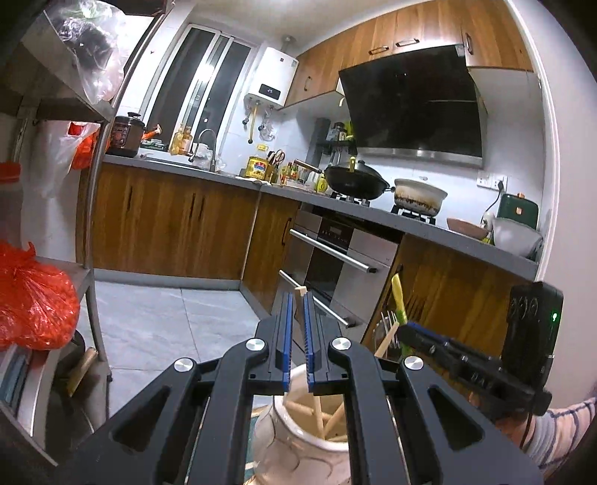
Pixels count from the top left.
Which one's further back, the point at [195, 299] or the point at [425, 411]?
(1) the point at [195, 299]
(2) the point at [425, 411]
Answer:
(1) the point at [195, 299]
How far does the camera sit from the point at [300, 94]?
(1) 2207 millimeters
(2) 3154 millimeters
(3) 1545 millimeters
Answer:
(3) 1545 millimeters
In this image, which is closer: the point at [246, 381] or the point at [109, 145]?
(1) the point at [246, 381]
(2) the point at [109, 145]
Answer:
(1) the point at [246, 381]
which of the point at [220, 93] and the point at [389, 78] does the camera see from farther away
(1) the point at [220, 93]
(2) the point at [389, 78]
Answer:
(1) the point at [220, 93]
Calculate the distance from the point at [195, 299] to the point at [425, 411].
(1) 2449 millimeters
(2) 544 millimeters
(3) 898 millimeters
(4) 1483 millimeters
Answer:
(4) 1483 millimeters
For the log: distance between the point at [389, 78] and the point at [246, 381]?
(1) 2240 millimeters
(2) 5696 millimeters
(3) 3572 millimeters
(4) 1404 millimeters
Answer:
(4) 1404 millimeters
